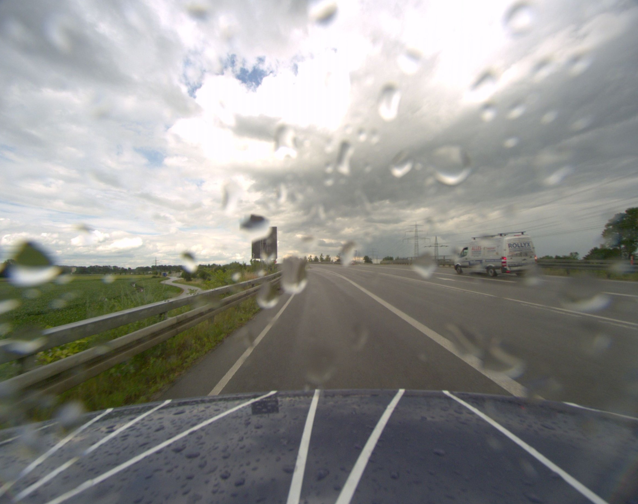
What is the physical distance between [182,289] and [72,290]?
3266 centimetres

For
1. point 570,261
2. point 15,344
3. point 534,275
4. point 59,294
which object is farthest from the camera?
point 59,294

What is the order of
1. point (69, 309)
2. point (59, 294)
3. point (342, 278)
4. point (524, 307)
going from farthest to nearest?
point (59, 294), point (69, 309), point (342, 278), point (524, 307)

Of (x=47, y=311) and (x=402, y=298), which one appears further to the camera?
(x=47, y=311)

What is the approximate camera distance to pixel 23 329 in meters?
24.2

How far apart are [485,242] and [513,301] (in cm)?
921

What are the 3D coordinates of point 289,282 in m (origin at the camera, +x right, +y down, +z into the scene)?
(-2.43, 2.51, 20.23)

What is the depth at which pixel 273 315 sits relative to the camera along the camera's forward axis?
7852 mm

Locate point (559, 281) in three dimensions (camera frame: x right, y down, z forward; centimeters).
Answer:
(1247, 154, 1286)

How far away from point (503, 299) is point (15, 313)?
55502 mm

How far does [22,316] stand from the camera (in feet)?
108

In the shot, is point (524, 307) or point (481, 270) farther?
point (481, 270)

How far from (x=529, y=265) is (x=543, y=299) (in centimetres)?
565

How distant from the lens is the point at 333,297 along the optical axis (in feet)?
37.0

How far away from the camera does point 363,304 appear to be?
9.17m

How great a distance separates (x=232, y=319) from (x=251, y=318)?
2.06 ft

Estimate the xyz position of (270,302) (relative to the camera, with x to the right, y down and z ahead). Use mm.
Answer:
(-2047, 2137, 10355)

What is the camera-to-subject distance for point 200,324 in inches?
192

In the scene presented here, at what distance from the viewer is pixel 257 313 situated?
26.6ft

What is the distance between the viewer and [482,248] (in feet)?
56.2

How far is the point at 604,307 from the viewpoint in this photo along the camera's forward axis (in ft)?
23.1

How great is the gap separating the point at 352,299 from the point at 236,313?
4755 millimetres

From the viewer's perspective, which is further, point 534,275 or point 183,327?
point 534,275
